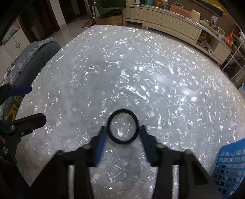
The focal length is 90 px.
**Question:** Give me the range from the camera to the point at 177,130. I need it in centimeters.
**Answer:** It's roughly 11 cm from the lens.

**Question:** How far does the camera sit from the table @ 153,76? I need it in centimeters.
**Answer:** It's 15 cm away.

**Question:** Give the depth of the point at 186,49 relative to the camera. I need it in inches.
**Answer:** Roughly 7 in from the viewpoint.

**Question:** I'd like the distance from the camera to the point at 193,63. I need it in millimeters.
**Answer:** It's roughly 164 mm from the lens.

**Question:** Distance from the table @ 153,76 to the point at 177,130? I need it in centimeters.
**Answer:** Close to 9 cm.

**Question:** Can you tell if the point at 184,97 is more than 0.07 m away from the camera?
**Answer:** Yes

